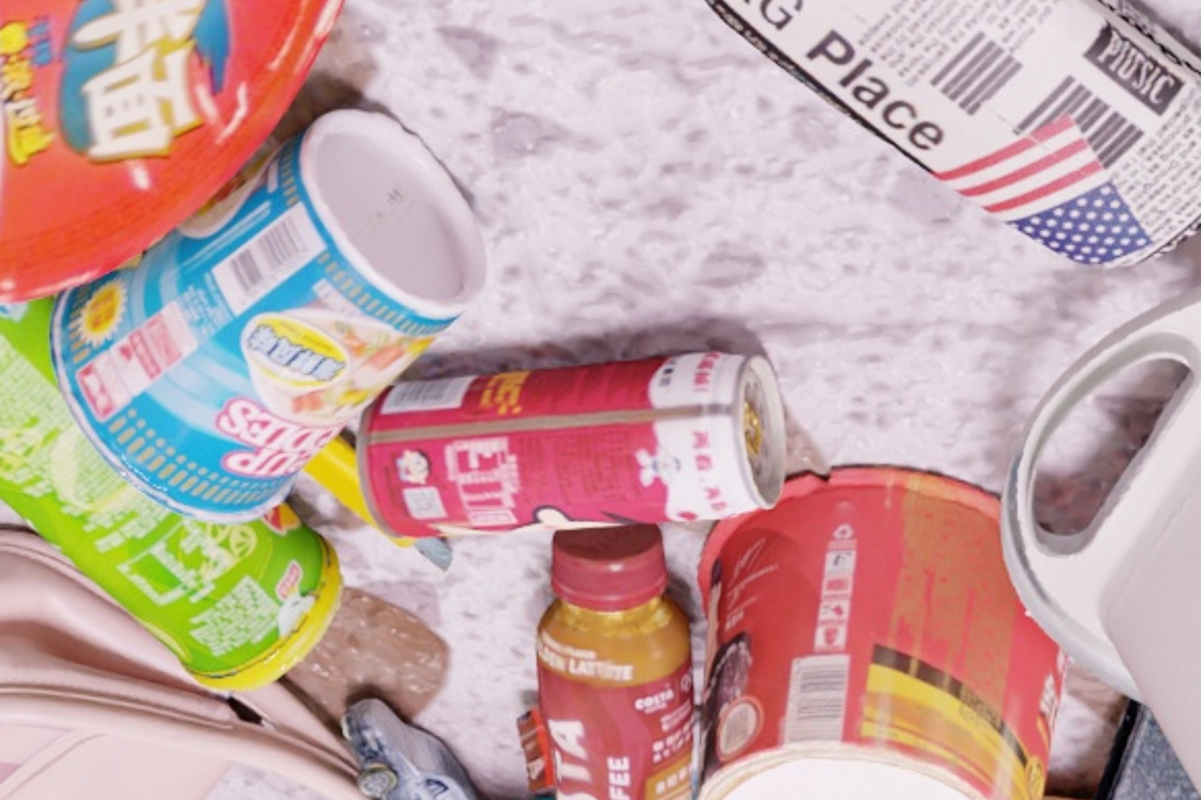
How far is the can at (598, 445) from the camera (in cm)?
61.9
